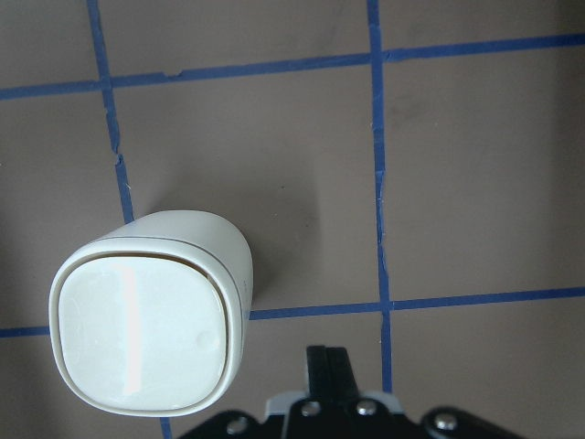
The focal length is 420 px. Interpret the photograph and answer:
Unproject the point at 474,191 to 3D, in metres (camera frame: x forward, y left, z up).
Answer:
(0.398, -0.167, 0.024)

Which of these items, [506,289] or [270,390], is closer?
[506,289]

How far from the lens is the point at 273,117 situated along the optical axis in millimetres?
384

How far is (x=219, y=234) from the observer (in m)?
0.341

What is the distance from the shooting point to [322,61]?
37.2cm

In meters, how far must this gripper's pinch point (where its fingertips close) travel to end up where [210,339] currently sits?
0.148

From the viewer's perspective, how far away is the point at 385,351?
0.438 metres

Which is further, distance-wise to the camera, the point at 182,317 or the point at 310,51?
the point at 310,51

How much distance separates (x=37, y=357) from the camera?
444mm

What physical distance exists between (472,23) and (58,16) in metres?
0.357

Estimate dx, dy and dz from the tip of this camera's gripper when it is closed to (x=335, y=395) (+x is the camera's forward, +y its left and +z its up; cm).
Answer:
(-3.8, 0.0, 0.9)

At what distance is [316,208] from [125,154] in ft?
0.609

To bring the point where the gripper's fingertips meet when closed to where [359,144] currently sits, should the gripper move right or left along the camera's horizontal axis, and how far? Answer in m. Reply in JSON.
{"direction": "right", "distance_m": 0.046}

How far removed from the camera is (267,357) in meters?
0.441

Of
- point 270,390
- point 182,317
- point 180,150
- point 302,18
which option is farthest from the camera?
point 270,390

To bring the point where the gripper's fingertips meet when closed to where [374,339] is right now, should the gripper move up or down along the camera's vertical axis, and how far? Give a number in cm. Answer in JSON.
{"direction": "down", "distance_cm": 6.7}

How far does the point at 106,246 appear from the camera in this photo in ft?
0.899

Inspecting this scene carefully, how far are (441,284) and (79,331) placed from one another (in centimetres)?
32.0

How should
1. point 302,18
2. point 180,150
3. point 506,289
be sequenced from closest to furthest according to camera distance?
point 302,18 → point 180,150 → point 506,289

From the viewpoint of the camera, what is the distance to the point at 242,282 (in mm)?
320

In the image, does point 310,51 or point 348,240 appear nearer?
point 310,51

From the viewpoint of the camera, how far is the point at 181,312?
282 mm

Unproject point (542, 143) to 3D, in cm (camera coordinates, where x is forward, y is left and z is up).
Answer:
(38.7, -22.4, 6.7)

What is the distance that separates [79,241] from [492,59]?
42.0 centimetres

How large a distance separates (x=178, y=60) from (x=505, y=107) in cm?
29.5

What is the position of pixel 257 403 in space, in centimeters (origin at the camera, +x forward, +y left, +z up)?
(45.4, 4.4, -20.1)

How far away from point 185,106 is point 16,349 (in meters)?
0.315
